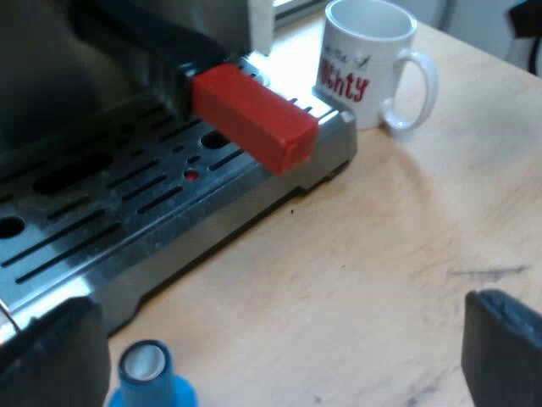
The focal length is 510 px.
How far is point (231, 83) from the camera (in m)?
0.186
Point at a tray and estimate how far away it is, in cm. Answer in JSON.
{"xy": [127, 203], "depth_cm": 32.8}
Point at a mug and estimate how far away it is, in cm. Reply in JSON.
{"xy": [368, 59], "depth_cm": 44.5}
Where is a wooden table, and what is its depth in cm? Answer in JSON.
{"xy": [381, 254], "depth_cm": 39.6}
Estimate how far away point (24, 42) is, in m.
0.310
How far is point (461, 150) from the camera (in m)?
0.497
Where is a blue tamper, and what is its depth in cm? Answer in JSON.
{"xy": [151, 377], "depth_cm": 23.7}
